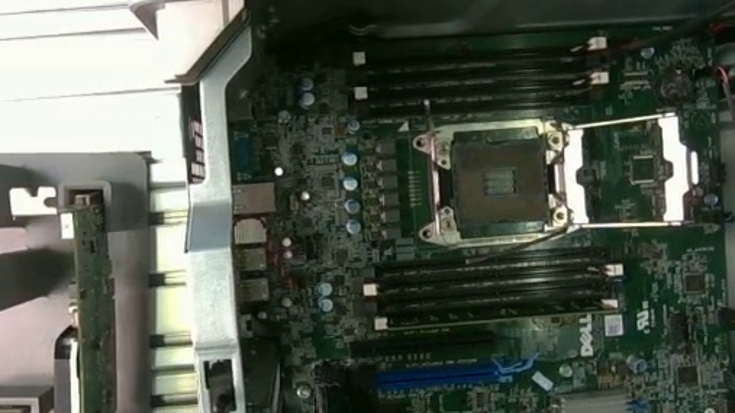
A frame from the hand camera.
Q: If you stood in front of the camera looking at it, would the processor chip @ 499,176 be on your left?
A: Yes.
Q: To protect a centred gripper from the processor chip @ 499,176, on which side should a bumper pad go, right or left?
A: Right.
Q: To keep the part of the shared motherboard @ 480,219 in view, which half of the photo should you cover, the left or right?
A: Left.
